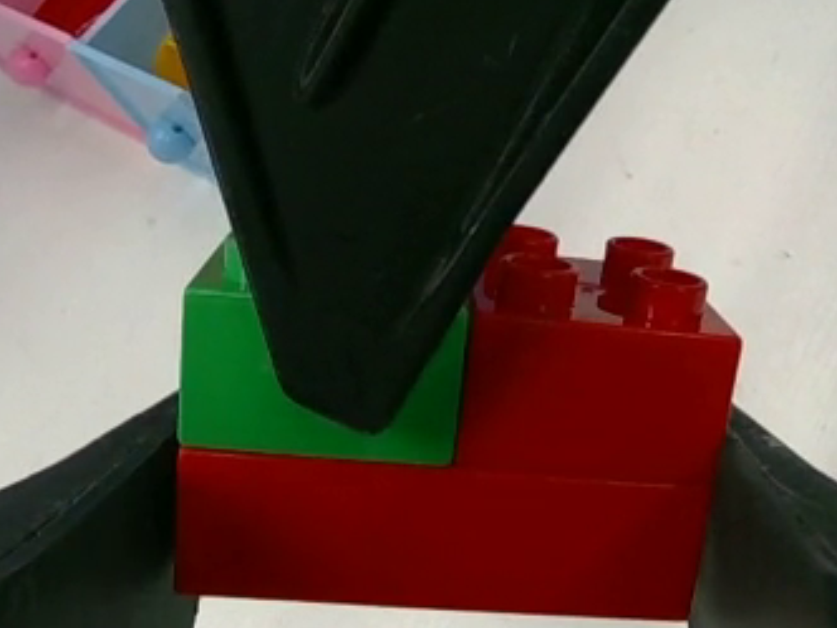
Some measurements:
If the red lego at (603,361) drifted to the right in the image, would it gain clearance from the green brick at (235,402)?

yes

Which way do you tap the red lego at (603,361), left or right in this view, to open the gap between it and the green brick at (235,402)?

right

